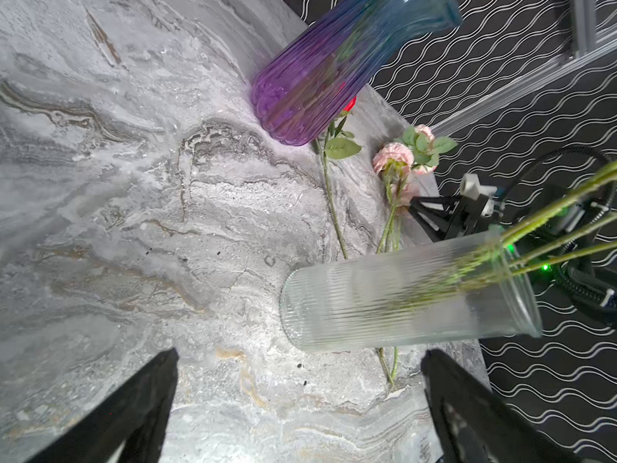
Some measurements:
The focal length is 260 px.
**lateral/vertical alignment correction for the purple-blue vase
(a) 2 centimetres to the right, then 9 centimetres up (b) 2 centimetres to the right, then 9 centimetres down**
a

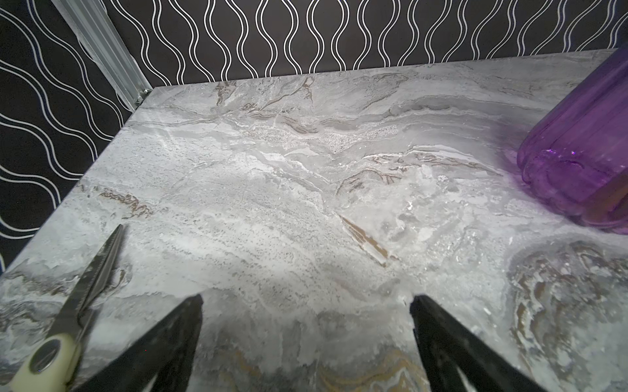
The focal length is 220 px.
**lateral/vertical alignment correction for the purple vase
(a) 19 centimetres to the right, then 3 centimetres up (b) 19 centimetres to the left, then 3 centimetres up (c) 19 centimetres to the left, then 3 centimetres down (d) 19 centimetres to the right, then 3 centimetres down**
a

